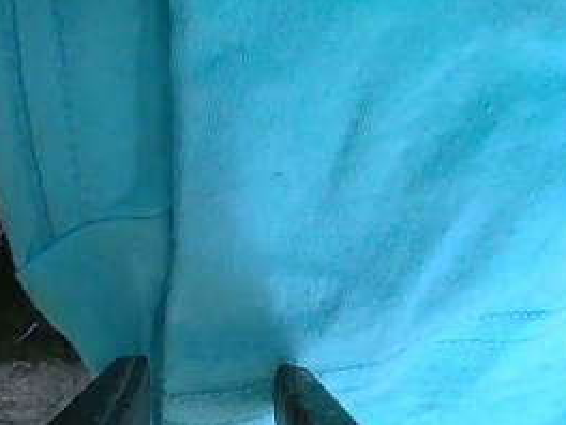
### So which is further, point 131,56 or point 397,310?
point 397,310

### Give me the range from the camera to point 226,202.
136 mm

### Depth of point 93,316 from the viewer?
139 mm

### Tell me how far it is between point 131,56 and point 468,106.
57 mm

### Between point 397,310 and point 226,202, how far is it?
40 mm

